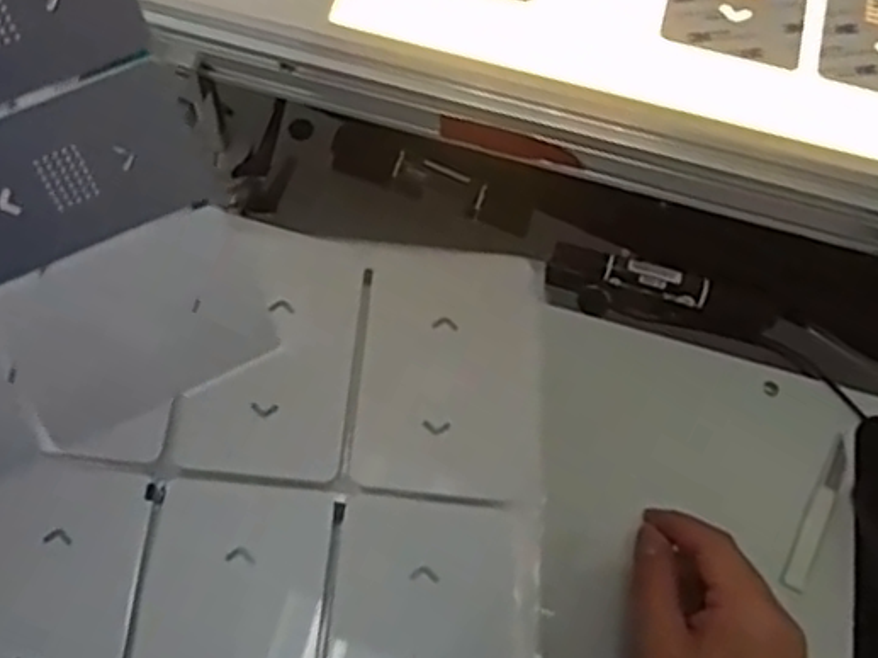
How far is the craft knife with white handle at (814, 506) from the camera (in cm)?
54.7
